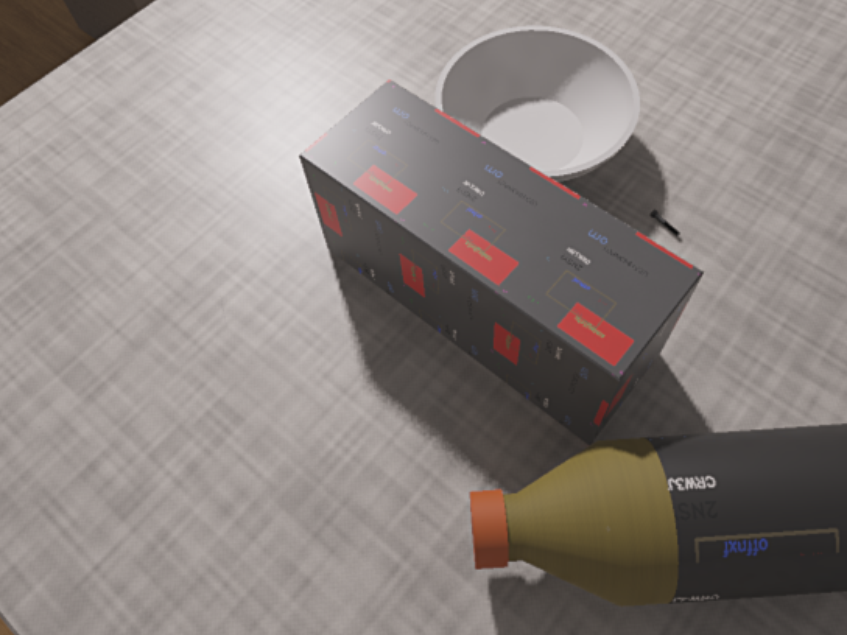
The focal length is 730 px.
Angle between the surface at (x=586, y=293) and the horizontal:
0°
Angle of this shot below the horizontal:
63°
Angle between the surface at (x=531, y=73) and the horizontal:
46°
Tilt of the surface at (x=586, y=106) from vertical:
47°
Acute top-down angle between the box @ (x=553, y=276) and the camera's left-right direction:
41°
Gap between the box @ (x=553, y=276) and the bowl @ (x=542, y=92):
14 mm
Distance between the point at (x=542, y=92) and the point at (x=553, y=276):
188 mm
